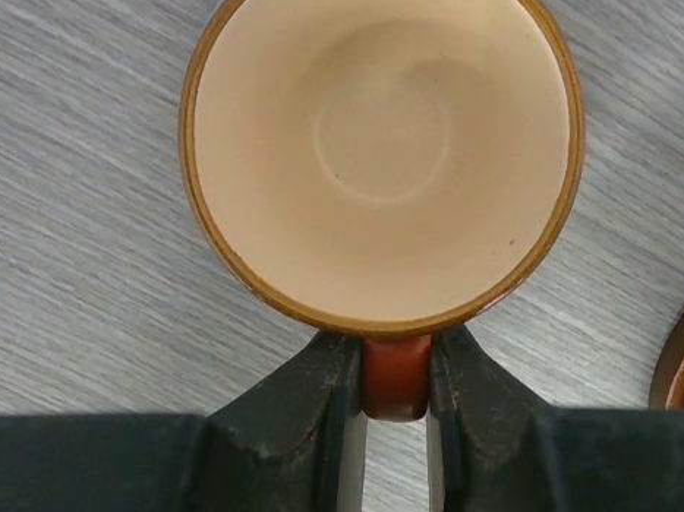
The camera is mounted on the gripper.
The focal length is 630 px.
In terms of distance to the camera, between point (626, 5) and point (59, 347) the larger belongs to point (59, 347).
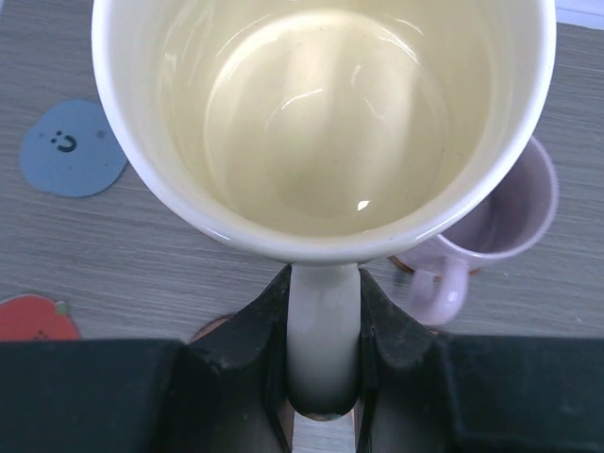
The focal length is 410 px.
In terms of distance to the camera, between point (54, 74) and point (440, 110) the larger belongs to point (54, 74).
